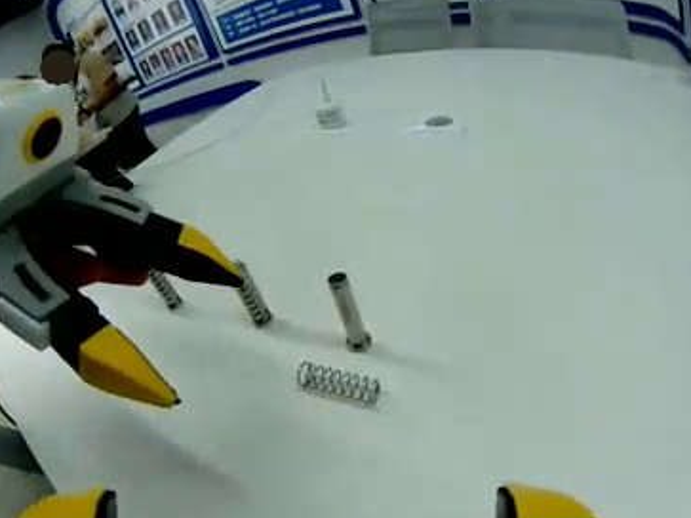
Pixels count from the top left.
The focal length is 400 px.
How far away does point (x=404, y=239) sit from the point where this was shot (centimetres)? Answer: 34.0
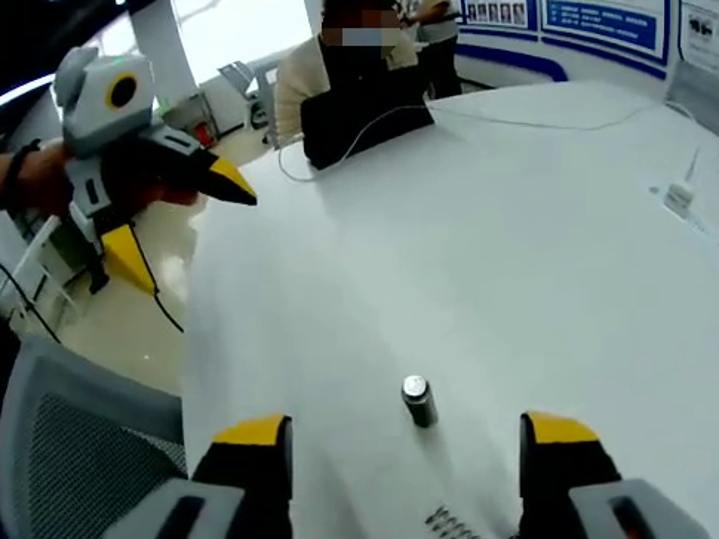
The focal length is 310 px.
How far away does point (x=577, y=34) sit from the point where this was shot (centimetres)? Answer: 137.8
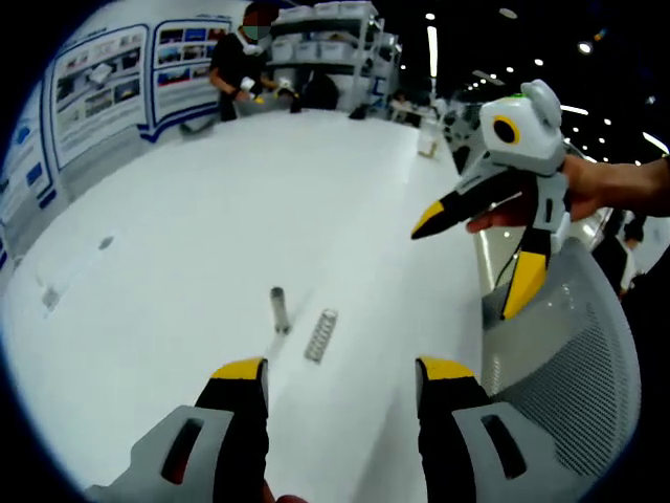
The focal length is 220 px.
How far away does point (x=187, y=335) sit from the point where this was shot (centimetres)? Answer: 17.6
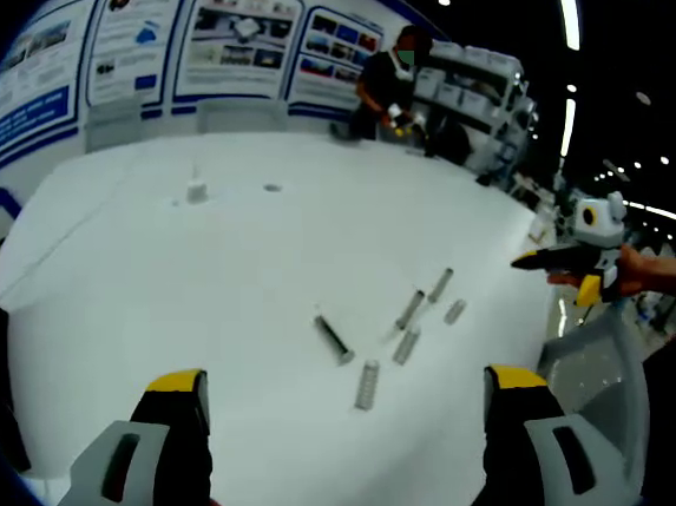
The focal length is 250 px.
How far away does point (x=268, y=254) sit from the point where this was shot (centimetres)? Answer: 34.5
